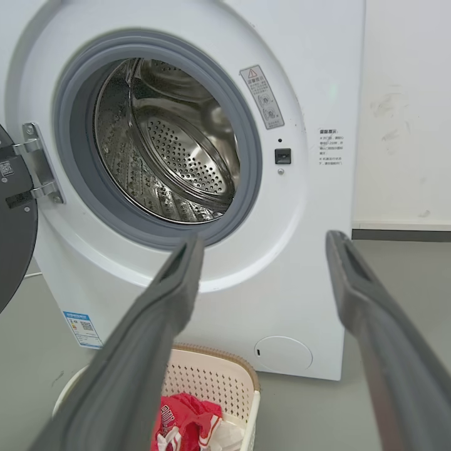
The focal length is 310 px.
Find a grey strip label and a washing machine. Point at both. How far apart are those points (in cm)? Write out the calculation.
Grey strip label: at (254, 77), depth ≈ 39.5 cm
Washing machine: at (139, 124), depth ≈ 81.8 cm
Difference across the image ≈ 31.7 cm
Depth difference = 81.8 − 39.5 = 42.3 cm
Straight-line distance = √(difference across the image² + depth difference²) = √(31.7² + 42.3²) = 52.9 cm
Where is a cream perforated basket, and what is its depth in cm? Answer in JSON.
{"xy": [209, 373], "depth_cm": 57.6}
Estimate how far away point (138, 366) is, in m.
0.067
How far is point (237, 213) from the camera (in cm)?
49.2
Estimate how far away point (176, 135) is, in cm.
83.3
